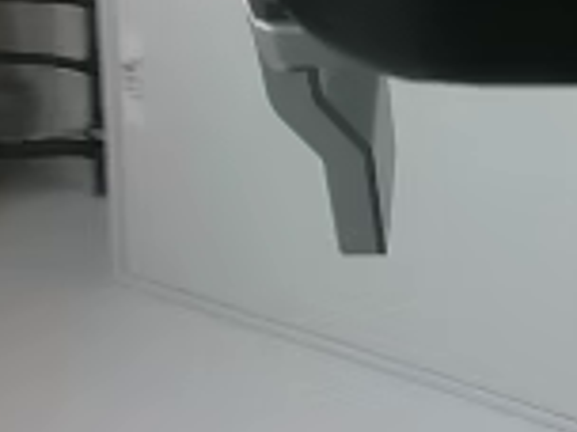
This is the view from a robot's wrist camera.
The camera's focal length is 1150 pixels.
### Camera distance of the surface at (491, 369) in centimetres? Format: JSON
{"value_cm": 159}

### Is it the case that the surface at (476, 252) is closer to the camera than the surface at (165, 339)? Format: JSON
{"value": true}

### Check if the surface at (529, 335) is closer to camera than the surface at (165, 236). Format: JSON
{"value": true}

### I need to know if the surface at (32, 255) is closer than 100 cm to the camera. Format: JSON
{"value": false}

### Give the depth of the surface at (525, 350) relative to the camera. I need it in centimetres. Format: JSON
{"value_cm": 155}

### how far is the surface at (165, 236) from the surface at (491, 369) in real life
I need it in centimetres. Format: JSON
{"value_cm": 54}

